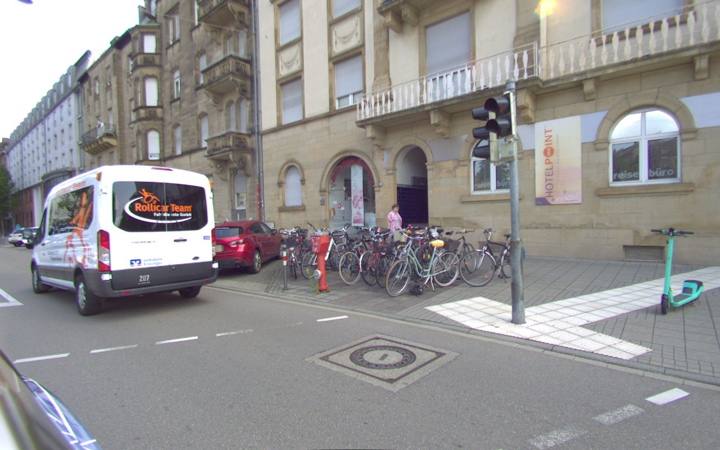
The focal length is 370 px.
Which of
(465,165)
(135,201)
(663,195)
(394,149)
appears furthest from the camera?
(394,149)

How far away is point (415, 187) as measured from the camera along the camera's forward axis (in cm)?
1458

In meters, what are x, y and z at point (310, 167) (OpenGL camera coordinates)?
(-1.90, 2.37, -16.24)

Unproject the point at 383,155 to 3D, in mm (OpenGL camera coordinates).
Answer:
(1068, 2424, -13662)

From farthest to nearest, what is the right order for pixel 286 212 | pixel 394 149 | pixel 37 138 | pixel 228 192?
pixel 37 138 → pixel 286 212 → pixel 394 149 → pixel 228 192

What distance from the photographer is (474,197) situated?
11.4 metres

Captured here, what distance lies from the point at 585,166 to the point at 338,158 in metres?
8.68

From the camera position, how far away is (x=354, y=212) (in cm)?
1512

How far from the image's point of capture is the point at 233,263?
21.9 feet

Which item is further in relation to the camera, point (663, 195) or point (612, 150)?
point (612, 150)

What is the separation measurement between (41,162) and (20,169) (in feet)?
56.4

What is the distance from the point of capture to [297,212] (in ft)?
55.3

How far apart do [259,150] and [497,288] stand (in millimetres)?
14554

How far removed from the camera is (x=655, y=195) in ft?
28.3

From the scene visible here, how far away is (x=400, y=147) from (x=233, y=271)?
831 cm

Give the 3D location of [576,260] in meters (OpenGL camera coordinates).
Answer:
(5.66, -0.91, -9.54)

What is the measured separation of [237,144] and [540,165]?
1416 centimetres

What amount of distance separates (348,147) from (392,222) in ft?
13.5

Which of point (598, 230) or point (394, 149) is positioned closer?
point (598, 230)

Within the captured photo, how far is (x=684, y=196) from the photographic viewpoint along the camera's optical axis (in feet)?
27.3

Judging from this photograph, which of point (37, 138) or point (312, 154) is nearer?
point (312, 154)

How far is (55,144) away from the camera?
47.3 meters

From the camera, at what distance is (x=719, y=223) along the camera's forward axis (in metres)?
7.96
